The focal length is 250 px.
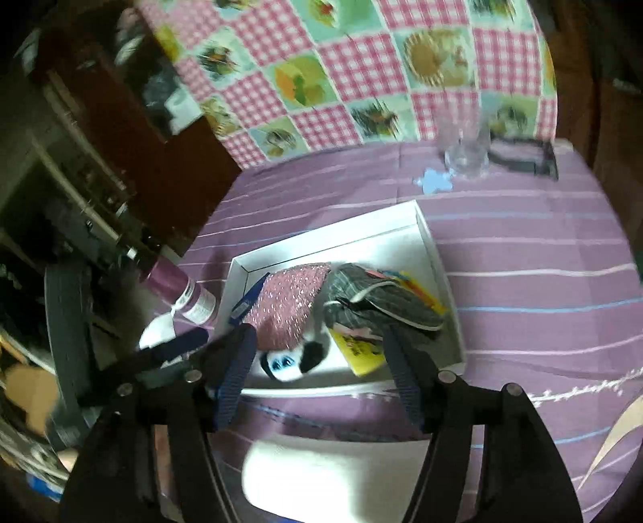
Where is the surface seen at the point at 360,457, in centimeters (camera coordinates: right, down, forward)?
(2.9, 13.5, 13.3)

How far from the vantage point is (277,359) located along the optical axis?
8.91 inches

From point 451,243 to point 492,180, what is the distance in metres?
0.140

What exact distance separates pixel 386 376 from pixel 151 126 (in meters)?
0.917

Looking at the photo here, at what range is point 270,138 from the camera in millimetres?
521

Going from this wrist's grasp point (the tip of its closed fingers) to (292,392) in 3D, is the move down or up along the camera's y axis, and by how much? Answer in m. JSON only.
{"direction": "down", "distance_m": 0.076}

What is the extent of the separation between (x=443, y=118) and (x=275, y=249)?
0.991 feet

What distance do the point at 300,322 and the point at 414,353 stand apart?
5.07 inches

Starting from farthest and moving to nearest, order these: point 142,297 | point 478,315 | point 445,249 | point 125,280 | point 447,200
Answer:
point 125,280, point 142,297, point 447,200, point 445,249, point 478,315

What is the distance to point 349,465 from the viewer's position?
12.9cm

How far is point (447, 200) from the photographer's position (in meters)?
0.298

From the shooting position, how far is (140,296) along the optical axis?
6.383ft

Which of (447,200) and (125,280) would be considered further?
(125,280)

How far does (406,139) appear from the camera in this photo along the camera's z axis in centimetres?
42.3

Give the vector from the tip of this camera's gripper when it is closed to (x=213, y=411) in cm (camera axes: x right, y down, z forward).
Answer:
(-3.4, 1.0, -6.6)

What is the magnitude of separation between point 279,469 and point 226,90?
24.35 inches

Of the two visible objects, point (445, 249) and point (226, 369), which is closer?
point (226, 369)

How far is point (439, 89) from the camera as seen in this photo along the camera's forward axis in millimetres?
296

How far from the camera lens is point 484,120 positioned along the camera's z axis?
23.2 centimetres

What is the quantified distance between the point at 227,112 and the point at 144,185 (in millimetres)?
750

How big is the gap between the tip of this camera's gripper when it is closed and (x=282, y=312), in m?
0.098

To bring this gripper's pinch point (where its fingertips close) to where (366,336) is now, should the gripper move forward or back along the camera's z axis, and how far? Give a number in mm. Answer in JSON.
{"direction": "forward", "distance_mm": 55}

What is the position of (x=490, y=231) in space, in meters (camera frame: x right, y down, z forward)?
(0.205, -0.040, 0.241)

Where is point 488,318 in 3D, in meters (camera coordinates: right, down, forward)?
(0.163, 0.051, 0.192)

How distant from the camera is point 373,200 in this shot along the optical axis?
14.25 inches

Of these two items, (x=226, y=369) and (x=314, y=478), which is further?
(x=314, y=478)

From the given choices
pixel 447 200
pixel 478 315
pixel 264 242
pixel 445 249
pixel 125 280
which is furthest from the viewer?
pixel 125 280
